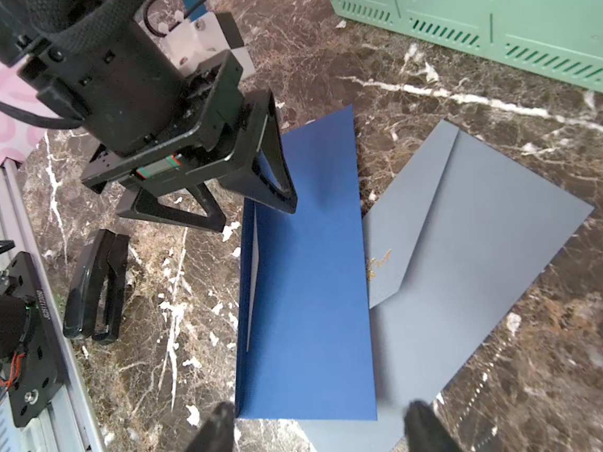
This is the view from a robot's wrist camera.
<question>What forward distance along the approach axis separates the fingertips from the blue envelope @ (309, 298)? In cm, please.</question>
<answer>The blue envelope @ (309, 298) is 14.9 centimetres ahead.</answer>
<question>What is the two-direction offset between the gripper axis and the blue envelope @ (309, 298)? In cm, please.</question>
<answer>Go 0.8 centimetres left and 7.7 centimetres down.</answer>
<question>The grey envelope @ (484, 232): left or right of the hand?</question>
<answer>Confirmed: right.</answer>
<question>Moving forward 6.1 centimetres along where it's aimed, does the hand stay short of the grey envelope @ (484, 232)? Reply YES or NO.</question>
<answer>YES.</answer>
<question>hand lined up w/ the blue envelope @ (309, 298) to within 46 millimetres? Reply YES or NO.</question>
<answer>NO.</answer>
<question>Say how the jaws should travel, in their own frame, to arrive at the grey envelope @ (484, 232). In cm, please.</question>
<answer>Go 10.6 centimetres right, 2.0 centimetres down and 14.0 centimetres forward.</answer>
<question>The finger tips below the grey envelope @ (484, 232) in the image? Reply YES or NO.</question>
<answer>YES.</answer>
